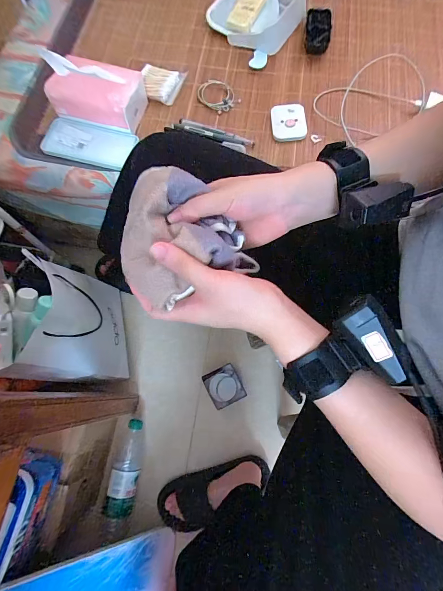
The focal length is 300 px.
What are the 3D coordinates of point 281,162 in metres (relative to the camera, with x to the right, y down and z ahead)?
(0.111, -0.248, 0.557)

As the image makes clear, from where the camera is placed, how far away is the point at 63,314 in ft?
1.79

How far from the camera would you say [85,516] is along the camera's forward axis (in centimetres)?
61.1

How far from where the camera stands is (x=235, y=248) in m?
0.28

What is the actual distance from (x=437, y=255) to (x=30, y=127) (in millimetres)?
684

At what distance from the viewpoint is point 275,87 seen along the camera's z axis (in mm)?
605

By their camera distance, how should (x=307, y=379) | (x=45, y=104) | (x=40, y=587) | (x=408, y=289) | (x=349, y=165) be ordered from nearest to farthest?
(x=307, y=379) → (x=349, y=165) → (x=408, y=289) → (x=40, y=587) → (x=45, y=104)

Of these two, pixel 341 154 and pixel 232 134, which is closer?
pixel 341 154

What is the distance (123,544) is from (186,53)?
3.237 feet

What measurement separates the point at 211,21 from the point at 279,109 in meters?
0.28

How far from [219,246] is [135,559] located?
665 millimetres

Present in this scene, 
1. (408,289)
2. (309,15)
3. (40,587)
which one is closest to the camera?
(408,289)

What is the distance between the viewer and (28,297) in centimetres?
54.7

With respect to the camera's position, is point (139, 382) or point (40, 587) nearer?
point (40, 587)

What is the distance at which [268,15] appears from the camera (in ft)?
2.10

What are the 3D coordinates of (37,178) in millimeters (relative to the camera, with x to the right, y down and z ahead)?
(-331, -210, 537)

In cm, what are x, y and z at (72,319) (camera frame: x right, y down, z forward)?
(-28.4, 4.5, 57.0)

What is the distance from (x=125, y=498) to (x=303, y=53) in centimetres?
101.5

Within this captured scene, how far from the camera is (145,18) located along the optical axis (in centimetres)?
66.7

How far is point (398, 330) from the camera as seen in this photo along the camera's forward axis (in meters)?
0.31

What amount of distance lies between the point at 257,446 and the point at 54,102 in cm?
83.6

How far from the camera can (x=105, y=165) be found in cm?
53.8

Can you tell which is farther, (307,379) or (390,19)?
(390,19)
